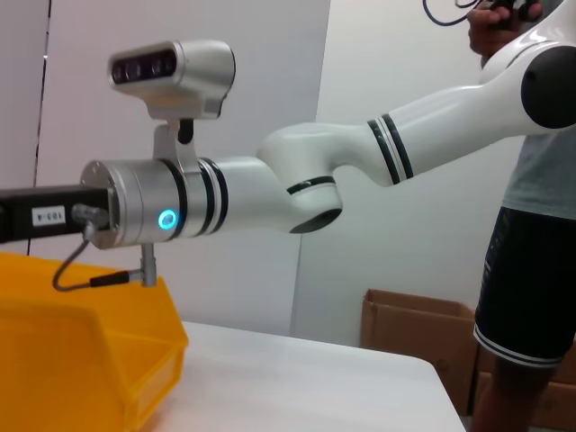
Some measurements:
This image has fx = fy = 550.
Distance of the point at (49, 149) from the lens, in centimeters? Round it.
82 cm from the camera.

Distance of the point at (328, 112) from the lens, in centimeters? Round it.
268 cm from the camera.

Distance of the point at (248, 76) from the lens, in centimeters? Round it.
80 cm from the camera.

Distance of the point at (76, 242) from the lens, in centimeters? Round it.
83 cm from the camera.

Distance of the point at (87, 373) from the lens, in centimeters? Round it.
41 cm from the camera.

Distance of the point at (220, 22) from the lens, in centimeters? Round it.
80 cm from the camera.

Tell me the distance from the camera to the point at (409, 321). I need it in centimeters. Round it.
261 cm.

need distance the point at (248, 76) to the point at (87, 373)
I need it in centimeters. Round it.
Looks like 52 cm.

